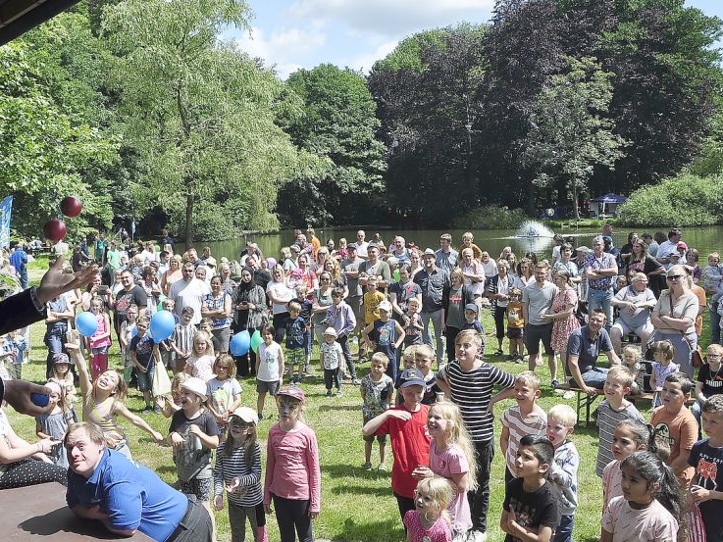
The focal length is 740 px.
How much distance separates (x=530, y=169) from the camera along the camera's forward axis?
46.1m

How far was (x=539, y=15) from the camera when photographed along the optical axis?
43451mm

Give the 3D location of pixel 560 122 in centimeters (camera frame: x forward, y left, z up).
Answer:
(4333, -1140, 856)

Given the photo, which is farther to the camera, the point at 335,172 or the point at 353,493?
the point at 335,172

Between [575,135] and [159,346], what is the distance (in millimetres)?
37321

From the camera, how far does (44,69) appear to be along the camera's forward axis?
25.3 metres

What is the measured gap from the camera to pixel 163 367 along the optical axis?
31.7 ft

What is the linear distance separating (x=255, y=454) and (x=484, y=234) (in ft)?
123

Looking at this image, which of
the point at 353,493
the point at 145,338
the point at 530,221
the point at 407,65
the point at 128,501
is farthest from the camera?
the point at 407,65

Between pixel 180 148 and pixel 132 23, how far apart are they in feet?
14.4

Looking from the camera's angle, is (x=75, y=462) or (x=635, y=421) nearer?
(x=75, y=462)

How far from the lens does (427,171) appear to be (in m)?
50.4

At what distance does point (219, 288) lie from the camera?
1155 centimetres

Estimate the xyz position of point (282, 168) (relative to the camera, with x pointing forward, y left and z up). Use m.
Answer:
(28.42, 3.06, 3.96)

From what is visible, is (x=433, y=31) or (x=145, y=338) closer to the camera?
(x=145, y=338)

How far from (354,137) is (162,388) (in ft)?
144

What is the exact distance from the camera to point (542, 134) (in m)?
44.1

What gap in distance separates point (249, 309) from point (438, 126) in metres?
40.1

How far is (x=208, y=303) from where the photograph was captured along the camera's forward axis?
11555mm

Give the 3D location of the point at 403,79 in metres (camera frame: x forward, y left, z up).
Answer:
(54.35, -3.05, 13.94)

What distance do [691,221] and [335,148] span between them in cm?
2310

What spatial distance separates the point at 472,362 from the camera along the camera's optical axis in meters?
6.15

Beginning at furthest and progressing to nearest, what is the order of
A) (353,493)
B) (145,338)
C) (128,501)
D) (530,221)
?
(530,221), (145,338), (353,493), (128,501)
